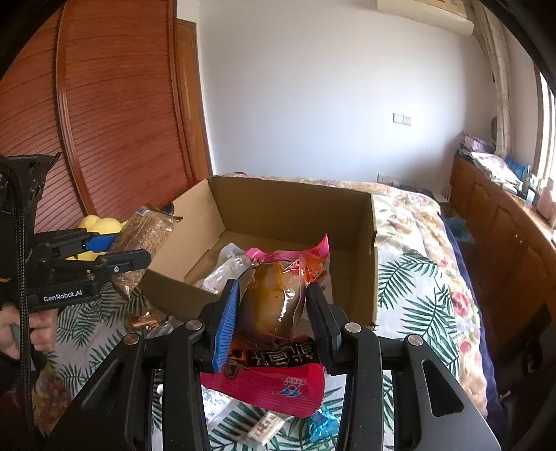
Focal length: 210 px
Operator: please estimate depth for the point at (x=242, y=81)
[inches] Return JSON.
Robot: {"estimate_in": 66.6}
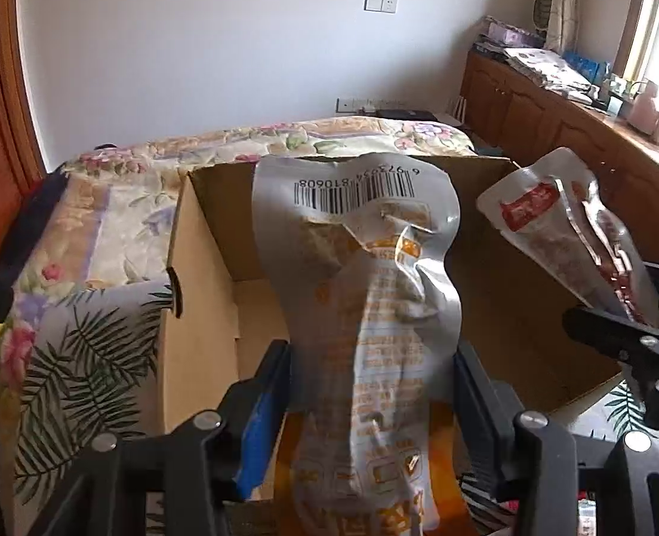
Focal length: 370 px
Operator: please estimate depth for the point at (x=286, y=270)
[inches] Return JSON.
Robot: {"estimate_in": 4.4}
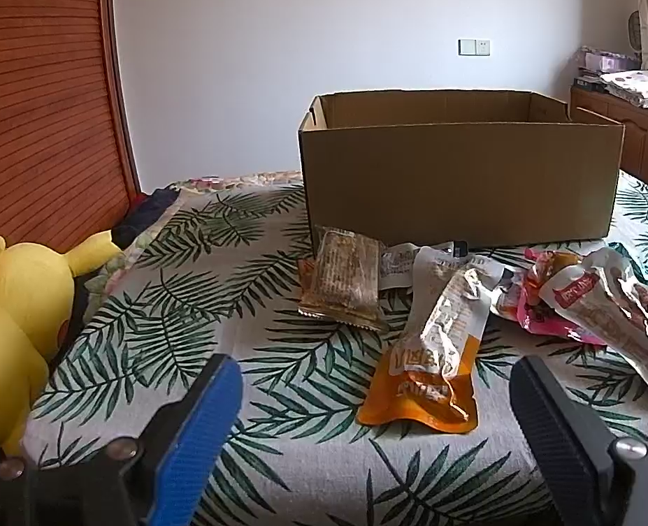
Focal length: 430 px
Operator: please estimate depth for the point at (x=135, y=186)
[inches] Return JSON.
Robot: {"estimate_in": 52.4}
